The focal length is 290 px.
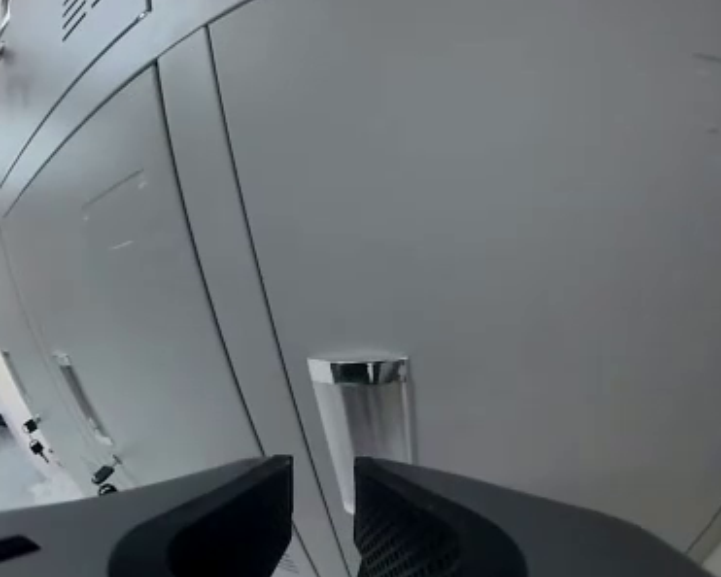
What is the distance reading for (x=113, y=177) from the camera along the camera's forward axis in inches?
4.70

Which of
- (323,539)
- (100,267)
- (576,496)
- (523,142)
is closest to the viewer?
(523,142)

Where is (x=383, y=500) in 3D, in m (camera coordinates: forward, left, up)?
(0.078, -0.008, -0.065)

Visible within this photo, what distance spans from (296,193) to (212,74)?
0.063 m

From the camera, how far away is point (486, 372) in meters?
0.103

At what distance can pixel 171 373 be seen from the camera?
148 millimetres

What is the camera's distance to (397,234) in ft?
0.321

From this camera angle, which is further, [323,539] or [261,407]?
[323,539]

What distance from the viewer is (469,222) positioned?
0.301 ft

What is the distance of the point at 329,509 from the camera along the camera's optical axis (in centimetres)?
14.8

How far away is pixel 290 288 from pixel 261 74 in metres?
0.082

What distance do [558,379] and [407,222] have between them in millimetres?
80

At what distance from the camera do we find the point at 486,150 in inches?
3.33

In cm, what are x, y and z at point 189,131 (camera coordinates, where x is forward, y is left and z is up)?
(10.4, 7.0, 6.8)

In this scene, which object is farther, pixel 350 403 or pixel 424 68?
pixel 350 403

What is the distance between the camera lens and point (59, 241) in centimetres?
14.7

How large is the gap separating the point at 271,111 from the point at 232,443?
174mm

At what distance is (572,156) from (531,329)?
0.188 feet

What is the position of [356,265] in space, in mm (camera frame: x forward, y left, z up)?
(104, 1, 8)

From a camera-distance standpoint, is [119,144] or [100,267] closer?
[119,144]

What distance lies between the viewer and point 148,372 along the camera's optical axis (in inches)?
6.09

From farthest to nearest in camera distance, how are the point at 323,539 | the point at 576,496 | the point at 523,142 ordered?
the point at 323,539 > the point at 576,496 > the point at 523,142
